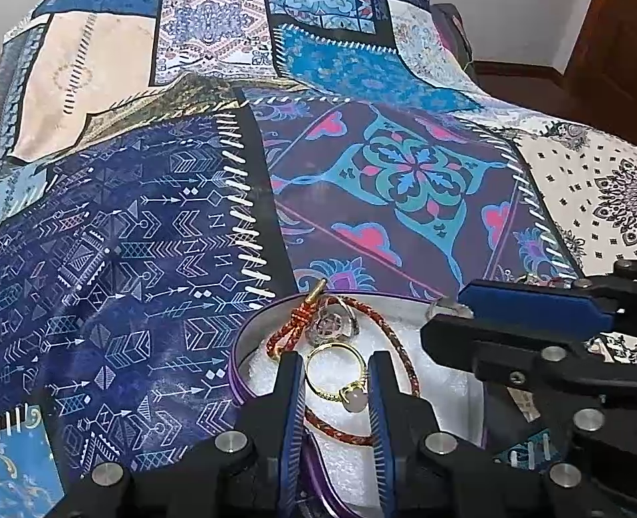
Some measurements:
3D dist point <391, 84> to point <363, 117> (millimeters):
309
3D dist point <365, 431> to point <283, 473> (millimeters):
67
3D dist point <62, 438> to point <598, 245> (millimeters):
363
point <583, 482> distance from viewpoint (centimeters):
5.8
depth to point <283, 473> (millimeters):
74
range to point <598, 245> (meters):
0.260
